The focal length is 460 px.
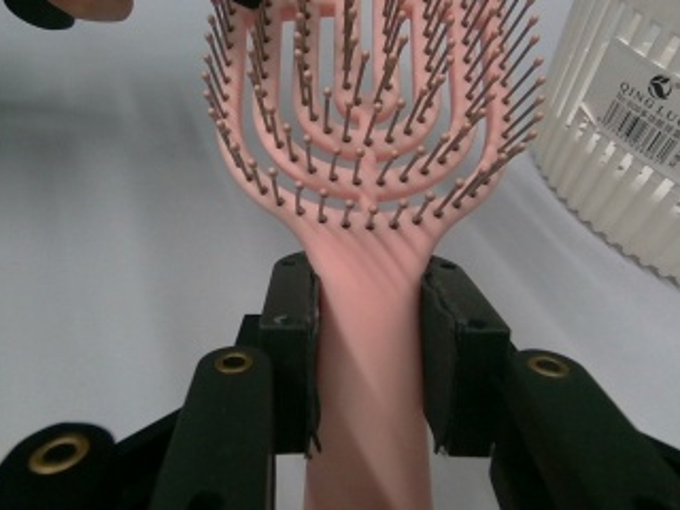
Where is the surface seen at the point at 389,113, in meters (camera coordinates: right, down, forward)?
(0.009, -0.026, 0.085)

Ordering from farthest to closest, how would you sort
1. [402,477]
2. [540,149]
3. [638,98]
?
[540,149], [638,98], [402,477]

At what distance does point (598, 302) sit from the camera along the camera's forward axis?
18.5cm

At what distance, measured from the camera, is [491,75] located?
0.088m

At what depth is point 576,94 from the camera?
0.609ft

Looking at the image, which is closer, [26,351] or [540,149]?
[26,351]

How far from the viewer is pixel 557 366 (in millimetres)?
71

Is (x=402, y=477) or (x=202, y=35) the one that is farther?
(x=202, y=35)

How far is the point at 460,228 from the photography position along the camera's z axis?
206 mm

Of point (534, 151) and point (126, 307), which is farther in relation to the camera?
point (534, 151)

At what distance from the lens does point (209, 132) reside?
0.793 feet

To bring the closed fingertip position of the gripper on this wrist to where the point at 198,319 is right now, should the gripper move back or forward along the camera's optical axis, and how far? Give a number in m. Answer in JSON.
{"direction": "forward", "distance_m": 0.062}

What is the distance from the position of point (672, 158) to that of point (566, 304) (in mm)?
62

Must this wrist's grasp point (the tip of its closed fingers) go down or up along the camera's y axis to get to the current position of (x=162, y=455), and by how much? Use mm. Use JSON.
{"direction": "down", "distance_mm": 22}

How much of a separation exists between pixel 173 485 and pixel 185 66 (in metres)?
0.281

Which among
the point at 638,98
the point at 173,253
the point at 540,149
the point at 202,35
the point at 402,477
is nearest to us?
the point at 402,477

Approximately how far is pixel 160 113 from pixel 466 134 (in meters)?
0.215

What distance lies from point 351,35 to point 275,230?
127 mm

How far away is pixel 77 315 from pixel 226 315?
0.192ft

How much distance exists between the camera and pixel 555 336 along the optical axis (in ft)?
0.575

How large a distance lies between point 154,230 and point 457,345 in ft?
0.540

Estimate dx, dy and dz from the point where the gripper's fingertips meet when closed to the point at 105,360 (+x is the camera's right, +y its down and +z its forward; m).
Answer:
(-0.089, 0.032, 0.051)

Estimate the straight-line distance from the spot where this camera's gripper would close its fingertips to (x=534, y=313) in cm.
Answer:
10.0

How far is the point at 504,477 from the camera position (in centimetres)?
7.0

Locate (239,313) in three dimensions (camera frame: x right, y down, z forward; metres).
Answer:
(-0.039, 0.023, 0.177)

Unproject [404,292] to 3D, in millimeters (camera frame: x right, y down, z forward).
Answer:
(12, 7, 88)

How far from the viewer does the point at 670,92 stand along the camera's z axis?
0.151m
